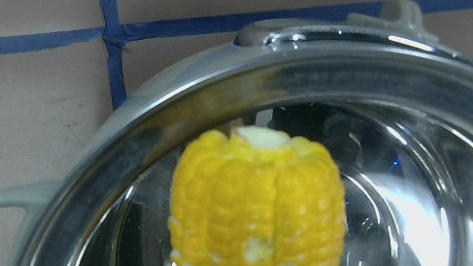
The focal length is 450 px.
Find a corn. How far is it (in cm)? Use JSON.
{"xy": [256, 221], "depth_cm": 10.7}
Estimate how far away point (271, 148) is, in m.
0.126
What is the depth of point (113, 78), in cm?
27.1
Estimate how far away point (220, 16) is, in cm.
26.7
